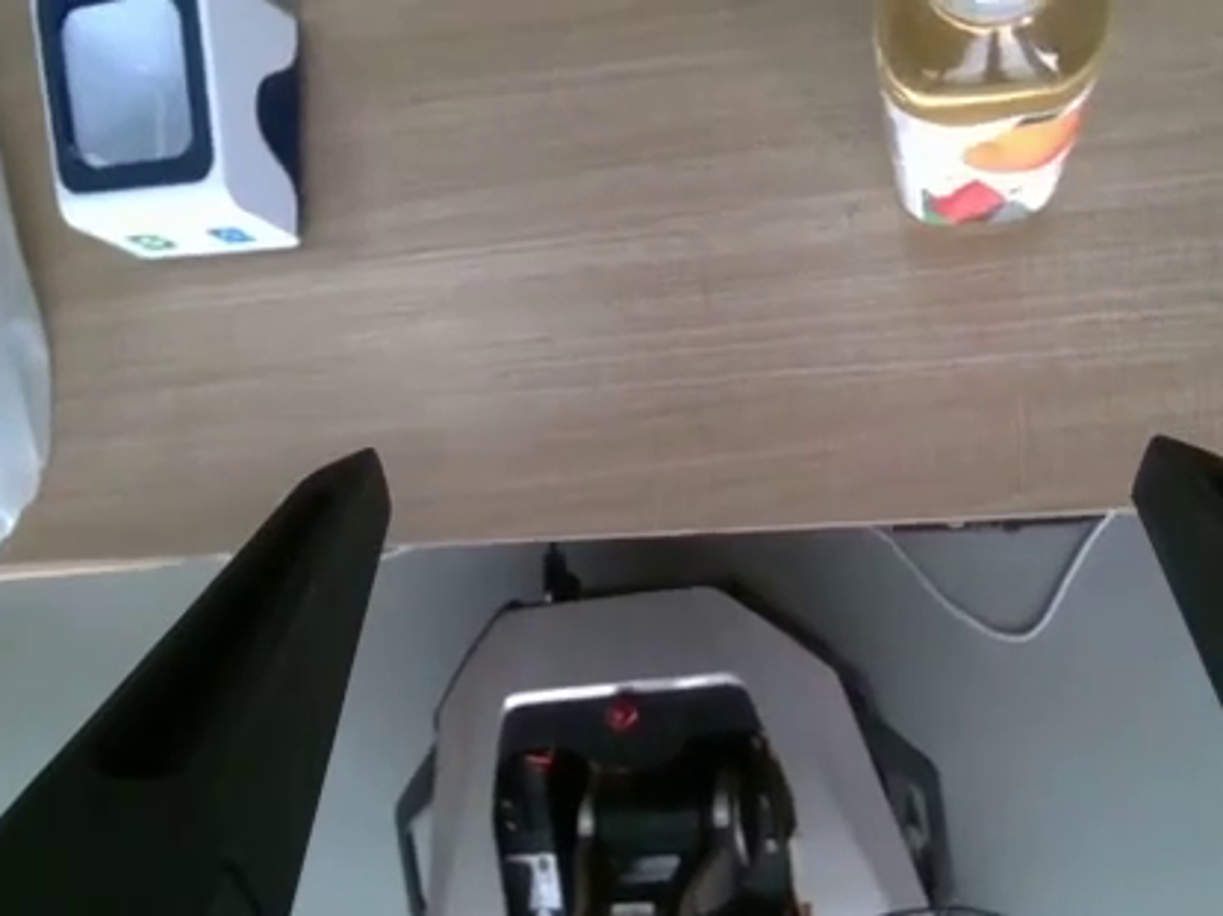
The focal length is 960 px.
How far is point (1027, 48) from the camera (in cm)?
23.7
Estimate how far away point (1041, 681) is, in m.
1.10
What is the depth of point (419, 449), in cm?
45.3
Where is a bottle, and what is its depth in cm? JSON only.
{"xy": [985, 60], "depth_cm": 24.0}
